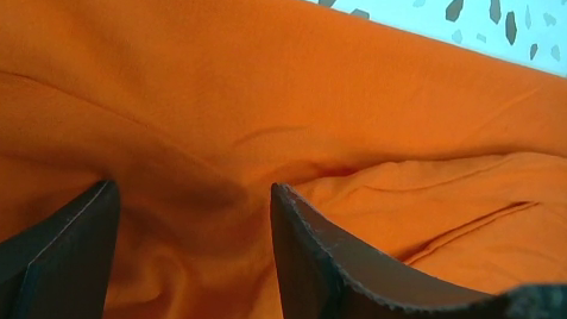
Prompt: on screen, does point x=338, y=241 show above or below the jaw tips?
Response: In the picture, point x=338, y=241 is below the jaw tips.

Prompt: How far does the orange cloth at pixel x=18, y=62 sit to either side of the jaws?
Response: Maybe 1.8 inches left.

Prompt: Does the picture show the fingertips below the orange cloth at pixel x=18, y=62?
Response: Yes.

